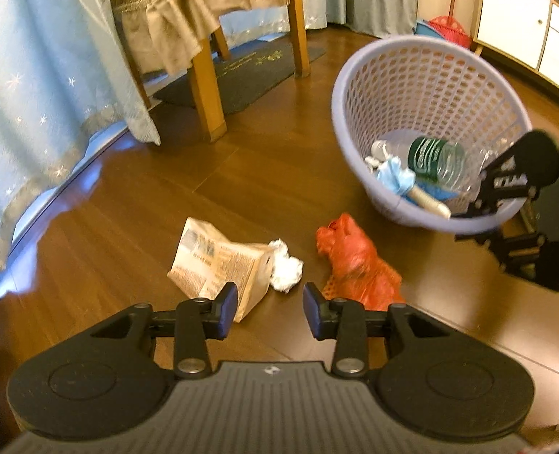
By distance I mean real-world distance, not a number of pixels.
- d(the spot at pixel <370, 212>, the spot at pixel <408, 91>): 20 cm
- measured depth of the spot at pixel <358, 335>: 8 cm
- the spot at pixel <408, 91> camera depth: 31 cm
- the spot at pixel <400, 313> camera depth: 9 cm
